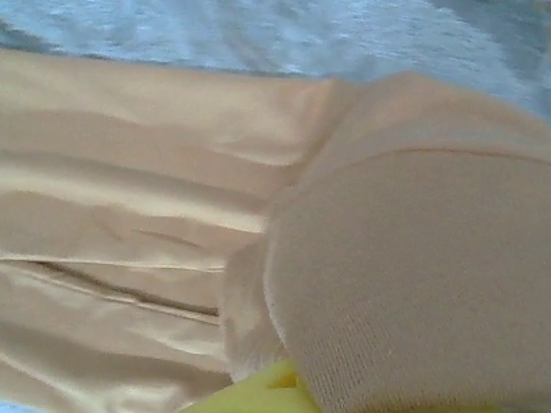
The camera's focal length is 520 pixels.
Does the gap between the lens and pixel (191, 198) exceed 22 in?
no
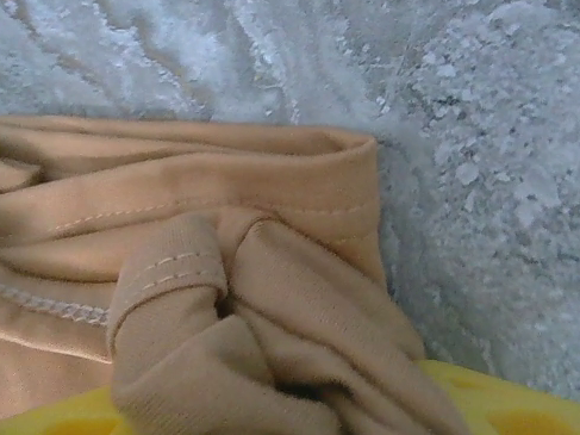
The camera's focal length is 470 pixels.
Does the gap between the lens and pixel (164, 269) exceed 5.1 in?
no
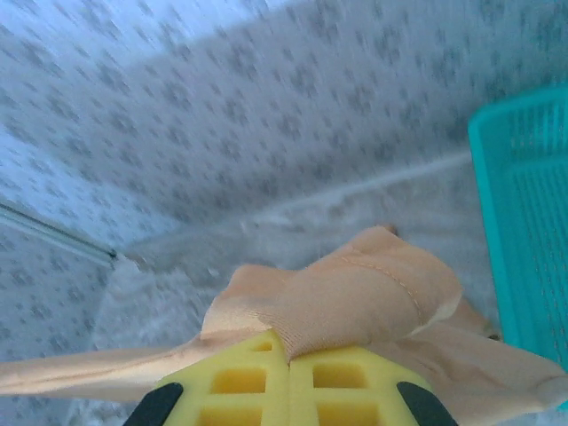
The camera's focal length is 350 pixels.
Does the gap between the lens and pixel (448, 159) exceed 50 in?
no
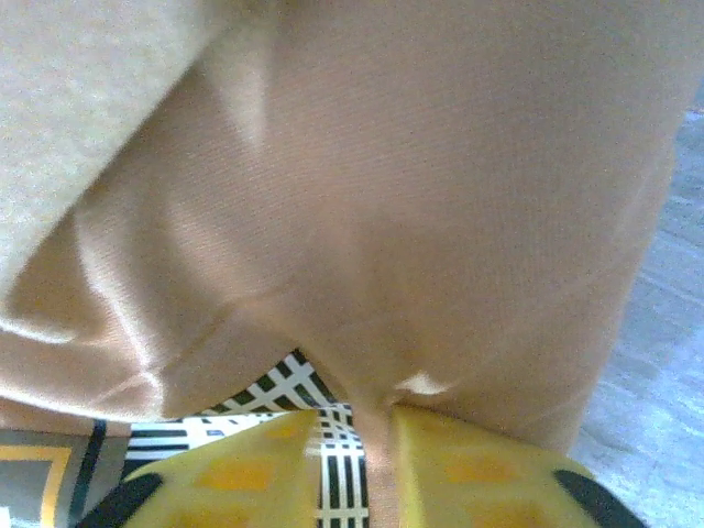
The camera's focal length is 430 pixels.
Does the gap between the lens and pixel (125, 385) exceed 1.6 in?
yes
